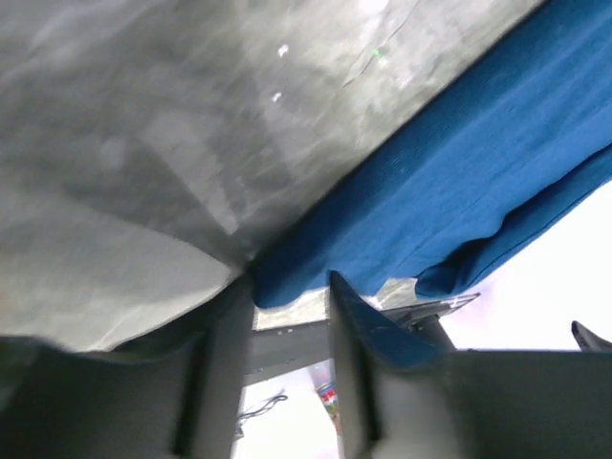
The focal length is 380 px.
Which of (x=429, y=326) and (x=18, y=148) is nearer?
(x=18, y=148)

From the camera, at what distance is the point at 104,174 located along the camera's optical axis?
7.4 centimetres

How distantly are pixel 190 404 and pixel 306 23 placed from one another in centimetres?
7.3

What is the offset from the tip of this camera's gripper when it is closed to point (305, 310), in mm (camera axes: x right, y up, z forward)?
(6, -32, 86)

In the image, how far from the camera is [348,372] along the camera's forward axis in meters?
0.075

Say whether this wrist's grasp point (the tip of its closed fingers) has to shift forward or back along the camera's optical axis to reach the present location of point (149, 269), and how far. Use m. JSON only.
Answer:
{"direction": "back", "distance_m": 0.037}

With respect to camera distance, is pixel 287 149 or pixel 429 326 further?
pixel 429 326

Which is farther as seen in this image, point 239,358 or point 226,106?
point 239,358

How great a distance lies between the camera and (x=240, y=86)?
7.2 centimetres

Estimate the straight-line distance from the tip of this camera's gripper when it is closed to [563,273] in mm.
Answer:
737

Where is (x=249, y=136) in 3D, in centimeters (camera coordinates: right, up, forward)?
(-1.2, 2.1, 8.4)

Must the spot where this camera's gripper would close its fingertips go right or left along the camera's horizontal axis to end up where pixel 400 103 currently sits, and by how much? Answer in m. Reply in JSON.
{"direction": "right", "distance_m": 0.031}

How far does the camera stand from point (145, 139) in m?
0.072

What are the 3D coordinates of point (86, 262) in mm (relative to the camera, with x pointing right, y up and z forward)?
(-56, -8, 95)

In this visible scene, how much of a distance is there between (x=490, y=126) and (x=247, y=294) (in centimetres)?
9.6

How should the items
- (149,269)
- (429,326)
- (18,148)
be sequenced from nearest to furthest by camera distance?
(18,148) < (149,269) < (429,326)

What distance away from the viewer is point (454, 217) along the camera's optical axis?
0.174 metres

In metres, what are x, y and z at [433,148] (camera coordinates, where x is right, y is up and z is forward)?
(0.038, 0.024, 0.110)

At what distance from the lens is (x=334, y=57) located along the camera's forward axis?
76 mm

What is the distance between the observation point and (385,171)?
11.5cm

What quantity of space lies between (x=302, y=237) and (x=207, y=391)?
66 mm

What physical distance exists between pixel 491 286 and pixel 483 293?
0.022 metres

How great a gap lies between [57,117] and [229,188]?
4.3cm

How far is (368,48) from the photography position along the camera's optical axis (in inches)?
3.08

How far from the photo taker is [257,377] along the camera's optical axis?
0.328 m

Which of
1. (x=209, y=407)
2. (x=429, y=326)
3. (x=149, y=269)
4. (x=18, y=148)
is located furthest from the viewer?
(x=429, y=326)

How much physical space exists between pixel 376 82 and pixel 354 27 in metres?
0.018
